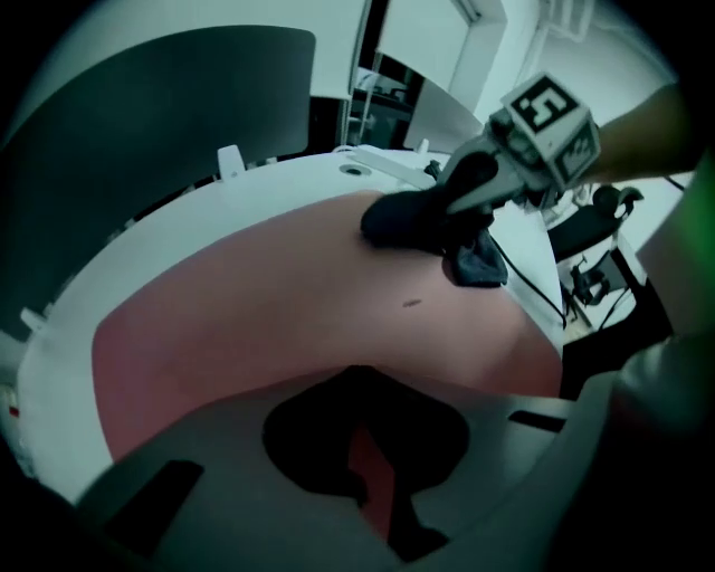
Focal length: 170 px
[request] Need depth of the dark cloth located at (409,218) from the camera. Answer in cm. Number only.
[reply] 16.1
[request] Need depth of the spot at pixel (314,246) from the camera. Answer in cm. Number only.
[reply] 16.0
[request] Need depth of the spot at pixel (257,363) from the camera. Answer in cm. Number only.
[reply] 9.6
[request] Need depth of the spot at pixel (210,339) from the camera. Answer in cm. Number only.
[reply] 9.6
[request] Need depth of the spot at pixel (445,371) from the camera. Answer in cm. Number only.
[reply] 11.2
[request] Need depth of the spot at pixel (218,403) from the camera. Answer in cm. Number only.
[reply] 9.3
